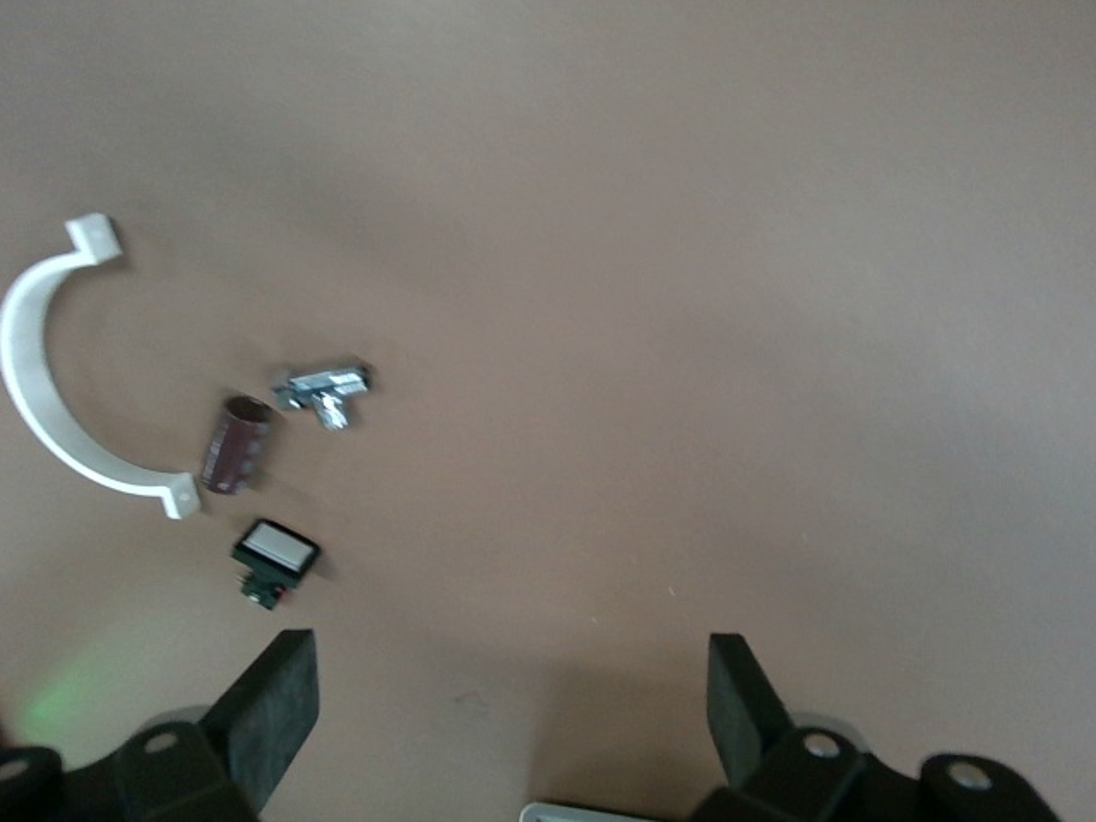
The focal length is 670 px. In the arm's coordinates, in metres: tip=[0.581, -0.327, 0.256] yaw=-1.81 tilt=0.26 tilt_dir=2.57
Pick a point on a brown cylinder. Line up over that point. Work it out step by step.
Brown cylinder: pixel (240, 444)
Spot straight below the gripper: (570, 381)
Gap right in the image ≈ -0.211 m
Gap up in the image ≈ -0.036 m
Image right, in the arm's axes = (cos(yaw), sin(yaw)) = (cos(-1.81), sin(-1.81)) = (-0.237, -0.972)
Image up, in the arm's axes = (-sin(yaw), cos(yaw)) = (0.972, -0.237)
Move = gap right · image right + gap up · image up = -0.211 · (-0.237, -0.972) + (-0.036) · (0.972, -0.237) = (0.015, 0.214) m
Goal = tip + move = (0.581, -0.327) + (0.015, 0.214) = (0.596, -0.113) m
Length of the move = √(0.015² + 0.214²) = 0.215 m
Already lined up (within 0.02 m)? 0.215 ≥ 0.02, so no
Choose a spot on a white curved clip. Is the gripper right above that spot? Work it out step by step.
White curved clip: pixel (43, 403)
Spot straight below the gripper: (570, 381)
Gap right in the image ≈ -0.353 m
Gap up in the image ≈ -0.013 m
Image right, in the arm's axes = (cos(yaw), sin(yaw)) = (cos(-1.81), sin(-1.81)) = (-0.237, -0.972)
Image up, in the arm's axes = (-sin(yaw), cos(yaw)) = (0.972, -0.237)
Move = gap right · image right + gap up · image up = -0.353 · (-0.237, -0.972) + (-0.013) · (0.972, -0.237) = (0.071, 0.346) m
Goal = tip + move = (0.581, -0.327) + (0.071, 0.346) = (0.652, 0.019) m
Length of the move = √(0.071² + 0.346²) = 0.353 m
Lined up (within 0.02 m)? 0.353 ≥ 0.02, so no
